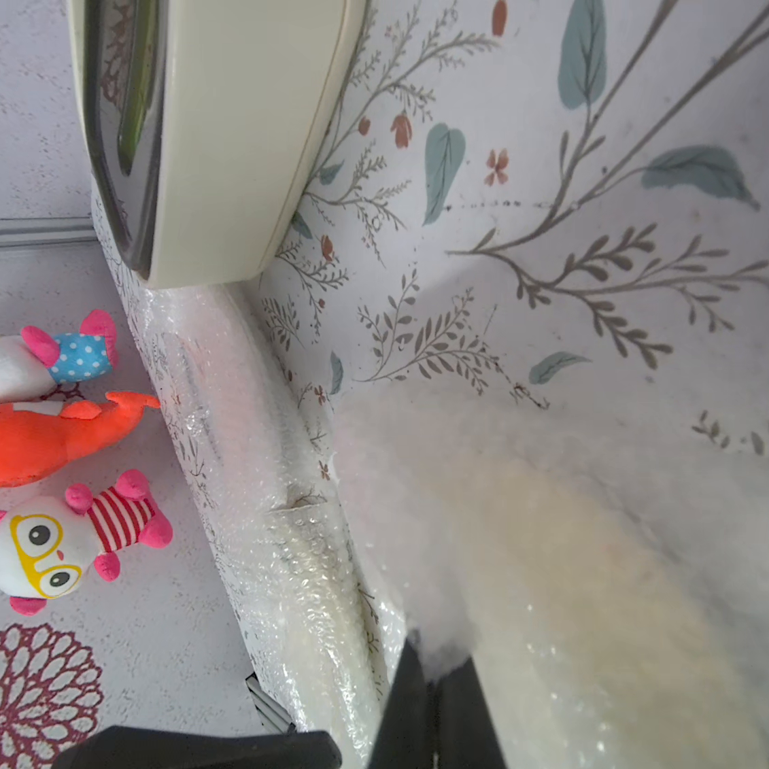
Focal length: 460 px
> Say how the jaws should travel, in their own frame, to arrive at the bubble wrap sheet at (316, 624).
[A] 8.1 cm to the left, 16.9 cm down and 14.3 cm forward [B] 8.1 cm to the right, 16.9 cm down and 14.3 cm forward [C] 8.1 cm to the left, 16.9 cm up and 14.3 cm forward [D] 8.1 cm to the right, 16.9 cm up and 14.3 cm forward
[A]
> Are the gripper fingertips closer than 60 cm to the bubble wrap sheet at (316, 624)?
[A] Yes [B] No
[A]
